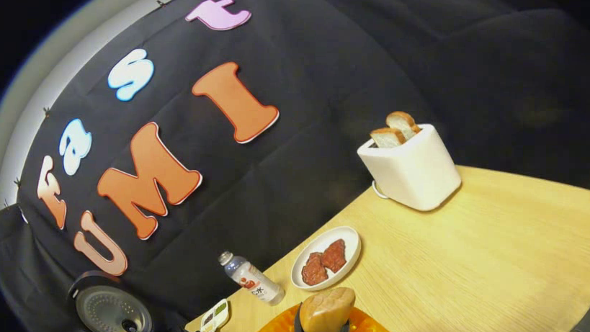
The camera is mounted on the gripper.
Prompt: Is there a small bottle in this image?
Response: Yep

Prompt: Is the surface at (351,80) less than 200 centimetres out from the lens?
Response: Yep

Prompt: How far does the camera sit from the surface at (207,196)? [cm] Just the number.
Response: 70.9

Prompt: How much more remote from the camera is the surface at (281,194) than the white toaster at (413,168)? [cm] Just the number.
Response: 35.9

Prompt: In three-dimensional space, how far apart are the wooden table at (503,276) and the surface at (482,141)? [cm] Just the number.
Response: 63.8

